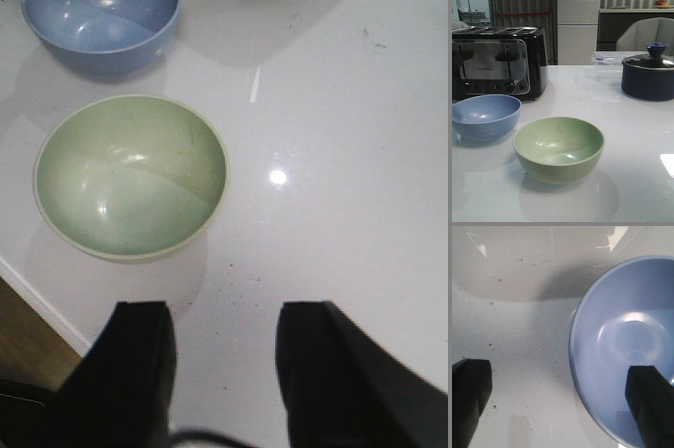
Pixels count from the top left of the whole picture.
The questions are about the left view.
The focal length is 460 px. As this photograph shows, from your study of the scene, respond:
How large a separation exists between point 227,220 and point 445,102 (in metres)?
0.249

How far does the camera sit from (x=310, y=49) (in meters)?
0.465

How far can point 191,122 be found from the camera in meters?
0.344

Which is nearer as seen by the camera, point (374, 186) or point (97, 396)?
point (97, 396)

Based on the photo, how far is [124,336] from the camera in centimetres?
9.4

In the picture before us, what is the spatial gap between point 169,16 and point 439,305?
34.0 cm

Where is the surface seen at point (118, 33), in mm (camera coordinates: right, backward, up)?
(-106, -458, 191)

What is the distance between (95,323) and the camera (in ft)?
1.087

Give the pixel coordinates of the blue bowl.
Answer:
(101,28)

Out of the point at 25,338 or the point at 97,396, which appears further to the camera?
the point at 25,338

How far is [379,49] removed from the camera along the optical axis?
0.471 metres

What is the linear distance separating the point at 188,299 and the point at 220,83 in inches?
8.48

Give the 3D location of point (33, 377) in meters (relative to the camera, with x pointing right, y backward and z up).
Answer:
(-0.434, -1.054, -0.349)

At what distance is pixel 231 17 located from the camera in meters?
0.480

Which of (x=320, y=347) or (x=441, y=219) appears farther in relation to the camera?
(x=441, y=219)

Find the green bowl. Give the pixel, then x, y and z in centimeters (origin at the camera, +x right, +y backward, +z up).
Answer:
(131,176), at (-7.4, -36.9, 3.8)

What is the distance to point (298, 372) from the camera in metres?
0.090

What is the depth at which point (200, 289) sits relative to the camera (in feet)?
1.139

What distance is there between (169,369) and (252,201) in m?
0.288
